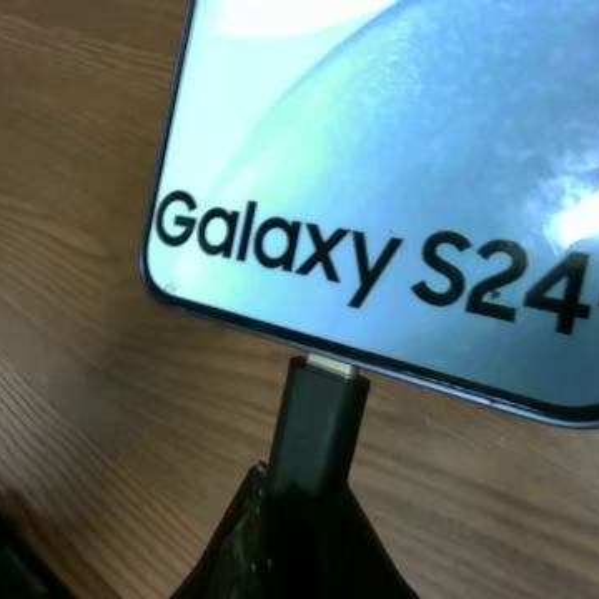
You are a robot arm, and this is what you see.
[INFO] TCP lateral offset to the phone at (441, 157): 0.017 m right
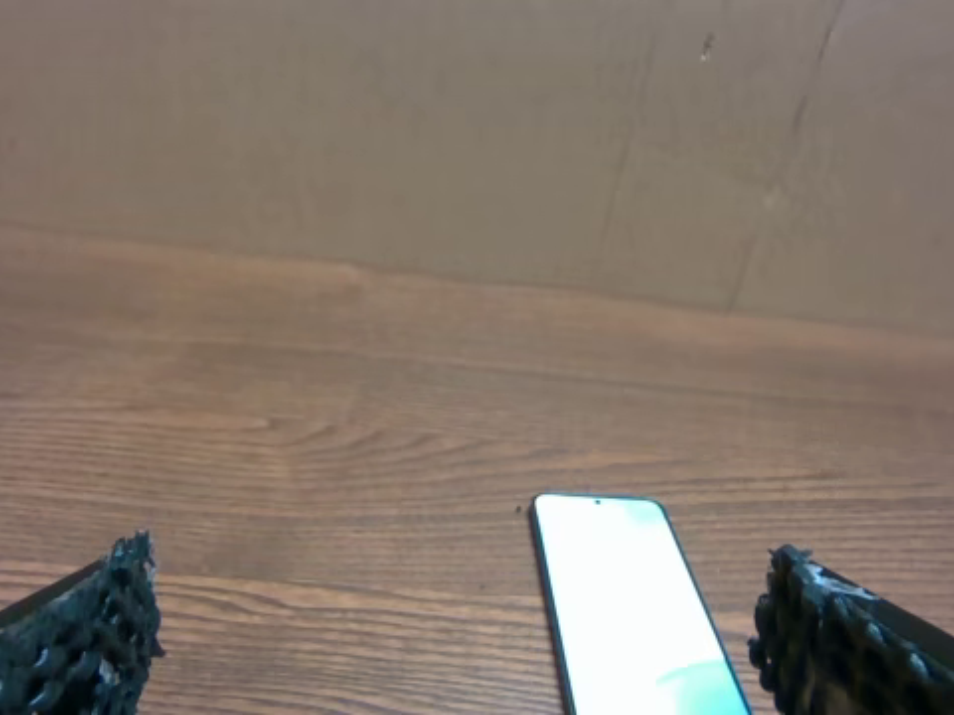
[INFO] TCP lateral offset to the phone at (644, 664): 0.077 m right
